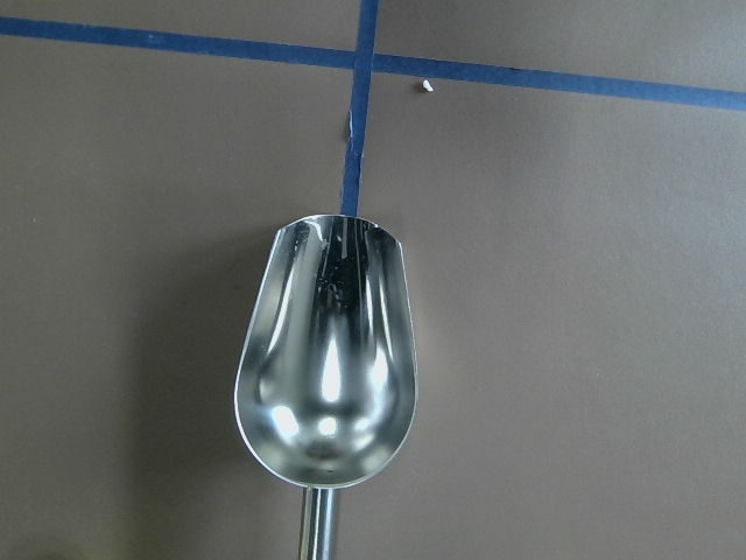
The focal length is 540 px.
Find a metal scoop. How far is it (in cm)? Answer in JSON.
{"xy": [328, 384], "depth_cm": 30.0}
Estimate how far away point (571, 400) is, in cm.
33.3
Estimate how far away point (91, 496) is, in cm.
33.4
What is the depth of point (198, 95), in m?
0.314
